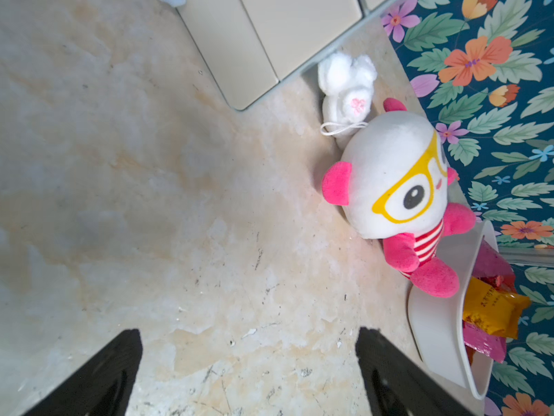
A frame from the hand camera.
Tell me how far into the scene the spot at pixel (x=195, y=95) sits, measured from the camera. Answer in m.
0.166
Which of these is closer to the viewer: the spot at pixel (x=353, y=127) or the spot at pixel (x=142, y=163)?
spot at pixel (x=142, y=163)
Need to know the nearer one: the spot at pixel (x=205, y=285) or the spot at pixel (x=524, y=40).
spot at pixel (x=205, y=285)
